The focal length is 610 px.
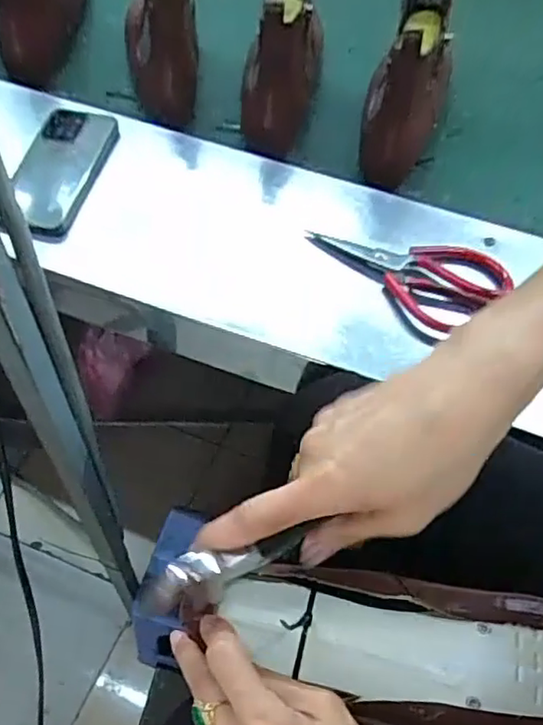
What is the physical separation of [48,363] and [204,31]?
85.9 cm

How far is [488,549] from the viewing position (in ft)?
1.523

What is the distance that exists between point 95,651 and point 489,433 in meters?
1.101

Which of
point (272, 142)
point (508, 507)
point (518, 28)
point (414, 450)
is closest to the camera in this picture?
point (414, 450)

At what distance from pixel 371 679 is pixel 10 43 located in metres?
0.860

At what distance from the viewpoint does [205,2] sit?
1206 millimetres

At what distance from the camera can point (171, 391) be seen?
1402mm

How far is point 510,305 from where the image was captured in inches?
11.95

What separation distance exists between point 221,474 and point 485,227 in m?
0.933

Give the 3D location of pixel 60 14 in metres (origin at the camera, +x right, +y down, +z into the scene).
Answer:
(-0.257, -0.377, 0.883)

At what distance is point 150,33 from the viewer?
79.6cm

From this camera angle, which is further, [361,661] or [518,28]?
[518,28]

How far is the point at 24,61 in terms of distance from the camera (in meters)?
0.887

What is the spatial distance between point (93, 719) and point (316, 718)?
1001 millimetres

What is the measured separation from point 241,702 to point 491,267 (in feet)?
1.729

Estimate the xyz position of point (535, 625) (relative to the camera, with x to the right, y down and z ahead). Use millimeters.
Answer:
(145, 144, 314)

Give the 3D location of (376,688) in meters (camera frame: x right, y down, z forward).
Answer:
(0.056, 0.170, 0.287)

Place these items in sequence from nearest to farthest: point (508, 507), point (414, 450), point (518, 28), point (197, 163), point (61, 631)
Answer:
point (414, 450), point (508, 507), point (197, 163), point (518, 28), point (61, 631)

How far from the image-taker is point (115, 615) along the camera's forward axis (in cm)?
116.9

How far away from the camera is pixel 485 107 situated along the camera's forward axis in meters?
0.913

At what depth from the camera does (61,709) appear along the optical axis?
1020 millimetres

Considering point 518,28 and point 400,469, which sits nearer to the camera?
point 400,469

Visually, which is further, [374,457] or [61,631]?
[61,631]
